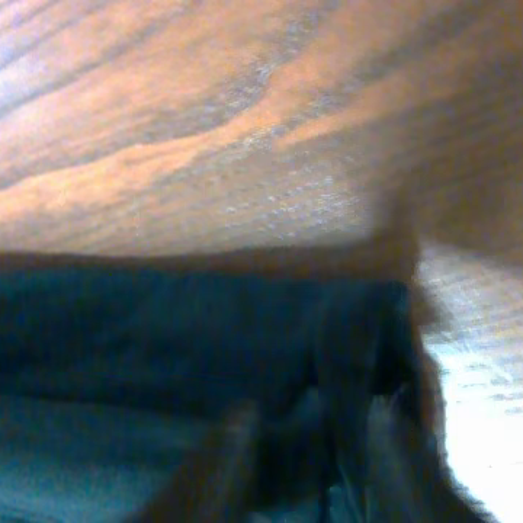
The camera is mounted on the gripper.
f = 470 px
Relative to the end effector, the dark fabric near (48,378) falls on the left.
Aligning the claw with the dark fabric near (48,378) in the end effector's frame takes 11 centimetres to the left and 5 centimetres down.
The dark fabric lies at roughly 19 centimetres from the camera.
